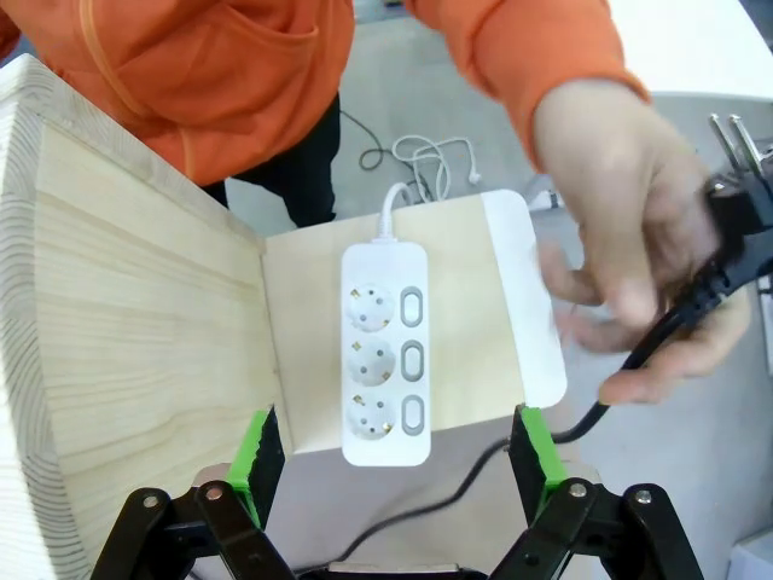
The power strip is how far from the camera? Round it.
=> 0.34m
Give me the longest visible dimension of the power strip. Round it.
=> 0.18m
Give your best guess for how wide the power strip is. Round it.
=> 0.07m
